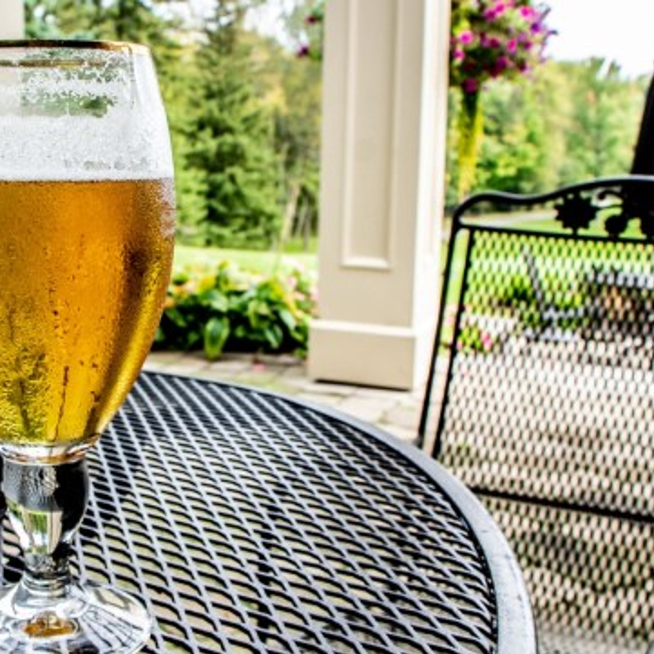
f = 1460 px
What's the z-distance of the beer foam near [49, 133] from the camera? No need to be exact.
~0.48 meters.
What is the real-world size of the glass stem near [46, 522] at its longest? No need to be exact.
~0.05 meters.
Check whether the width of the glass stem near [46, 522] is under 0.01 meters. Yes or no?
No.
